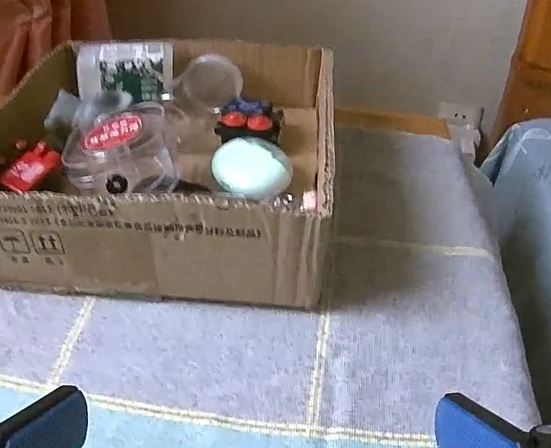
point [175, 48] z-depth: 47cm.
nearer item, point [225, 296] vs point [303, 181]: Point [225, 296].
distance camera to point [147, 151]: 34cm.
point [405, 26] depth estimate: 93cm.
point [225, 296] distance from point [303, 181]: 12cm.
